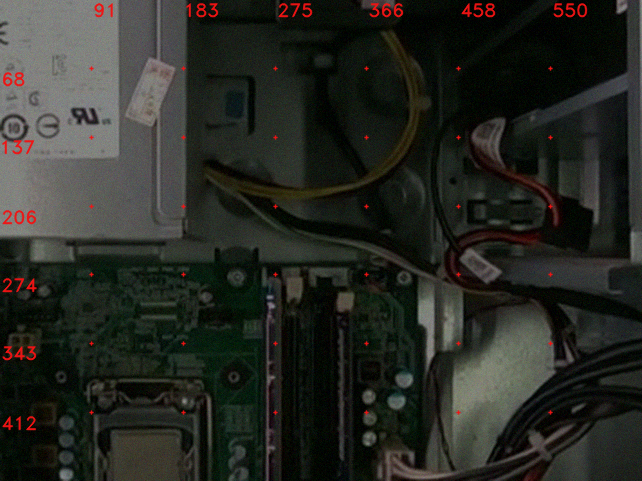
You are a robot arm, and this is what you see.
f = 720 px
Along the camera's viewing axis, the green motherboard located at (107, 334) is 300 mm out.
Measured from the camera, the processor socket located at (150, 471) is 296 mm away.
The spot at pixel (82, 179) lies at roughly 163 mm from the camera.
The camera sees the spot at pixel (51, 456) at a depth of 289 mm.
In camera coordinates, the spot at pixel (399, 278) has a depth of 314 mm.
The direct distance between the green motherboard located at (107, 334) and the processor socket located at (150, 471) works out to 61 mm.
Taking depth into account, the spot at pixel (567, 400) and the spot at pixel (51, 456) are 205 mm apart.
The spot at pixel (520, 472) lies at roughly 267 mm from the camera.
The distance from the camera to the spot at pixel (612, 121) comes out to 235 mm.
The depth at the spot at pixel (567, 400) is 266 mm.
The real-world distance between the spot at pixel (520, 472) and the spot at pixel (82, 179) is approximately 191 mm.
